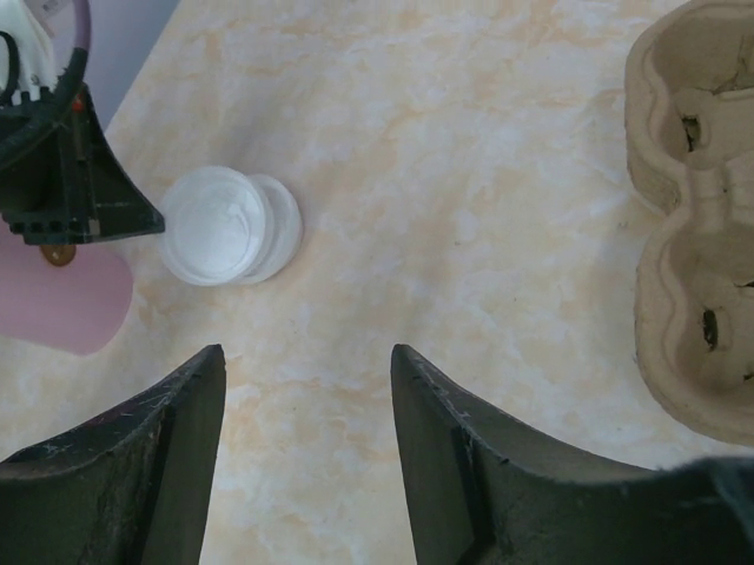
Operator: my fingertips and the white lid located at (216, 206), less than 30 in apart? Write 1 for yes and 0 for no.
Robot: 1
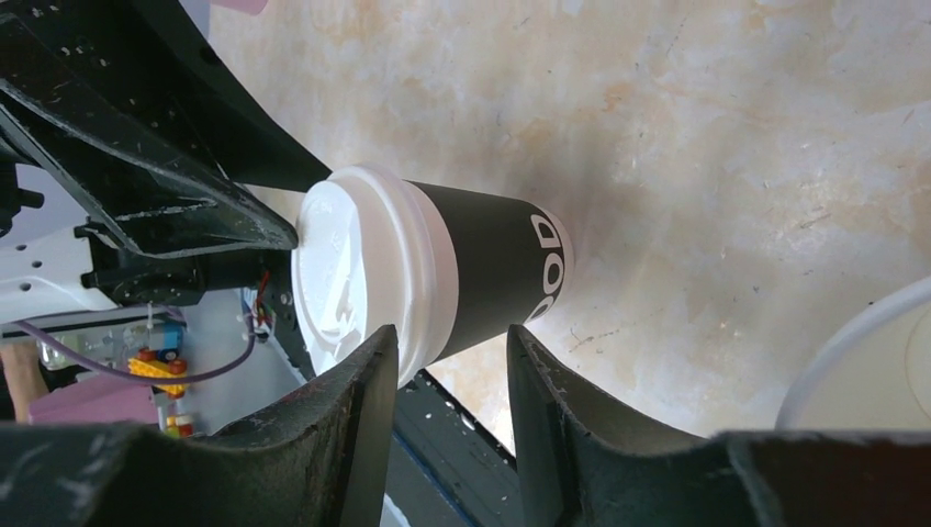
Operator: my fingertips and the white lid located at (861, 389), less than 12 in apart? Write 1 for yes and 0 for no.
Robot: 1
